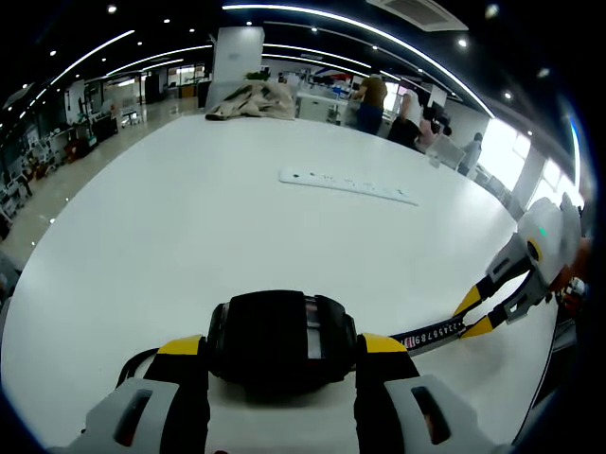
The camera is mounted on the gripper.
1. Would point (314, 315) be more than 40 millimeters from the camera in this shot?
Yes
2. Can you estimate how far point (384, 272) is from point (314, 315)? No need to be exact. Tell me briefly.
Roughly 172 millimeters.
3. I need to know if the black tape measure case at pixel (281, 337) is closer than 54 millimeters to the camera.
No
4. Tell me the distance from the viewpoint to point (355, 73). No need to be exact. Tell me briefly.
Looks like 3993 millimeters.
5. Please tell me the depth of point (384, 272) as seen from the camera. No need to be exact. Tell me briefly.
Roughly 221 millimeters from the viewpoint.
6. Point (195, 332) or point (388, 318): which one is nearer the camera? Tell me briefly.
I'd say point (195, 332).
